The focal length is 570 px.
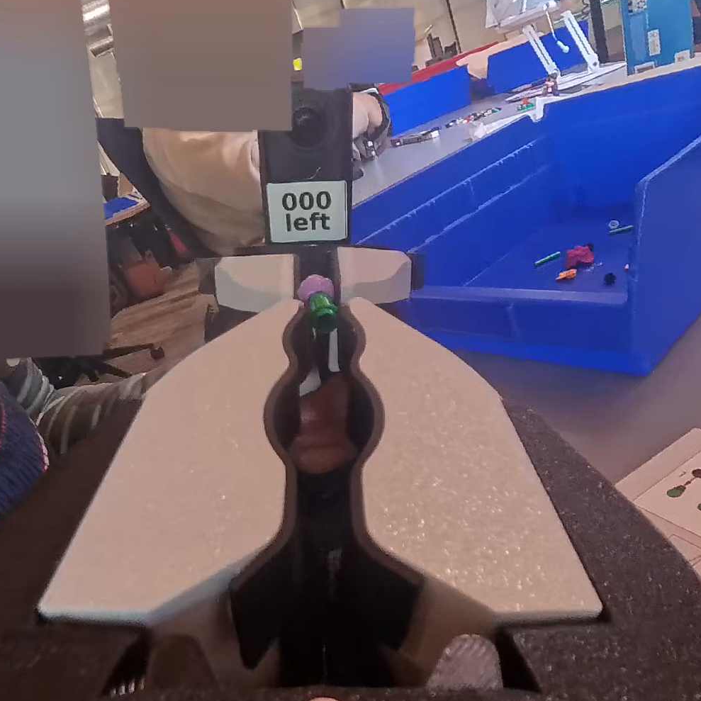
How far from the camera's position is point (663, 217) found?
0.852 ft

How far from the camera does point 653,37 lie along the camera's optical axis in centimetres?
72.7

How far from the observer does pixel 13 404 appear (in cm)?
26.7

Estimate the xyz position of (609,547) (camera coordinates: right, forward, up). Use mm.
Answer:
(32, 73, -25)

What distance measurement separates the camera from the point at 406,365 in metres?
0.104

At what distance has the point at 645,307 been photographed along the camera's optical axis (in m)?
0.268

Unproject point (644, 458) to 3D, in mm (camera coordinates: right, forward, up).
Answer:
(123, 245, -46)

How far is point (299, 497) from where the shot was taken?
0.893ft

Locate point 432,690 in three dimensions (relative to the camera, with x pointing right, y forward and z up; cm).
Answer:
(0.8, 5.4, -3.2)

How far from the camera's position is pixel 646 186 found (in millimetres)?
242

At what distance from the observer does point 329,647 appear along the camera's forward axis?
0.650 feet

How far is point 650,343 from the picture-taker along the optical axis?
0.283 metres
